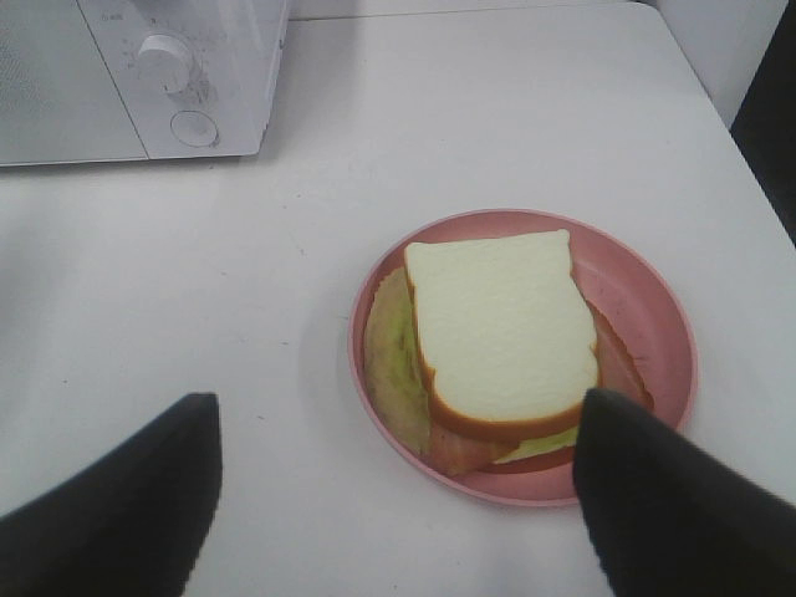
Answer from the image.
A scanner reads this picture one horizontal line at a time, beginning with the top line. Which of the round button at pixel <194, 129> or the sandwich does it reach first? the round button
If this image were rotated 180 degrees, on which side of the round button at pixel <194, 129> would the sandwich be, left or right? left
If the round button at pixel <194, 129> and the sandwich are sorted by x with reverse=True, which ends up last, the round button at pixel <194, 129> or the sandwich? the round button
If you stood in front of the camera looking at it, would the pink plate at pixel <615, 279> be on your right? no
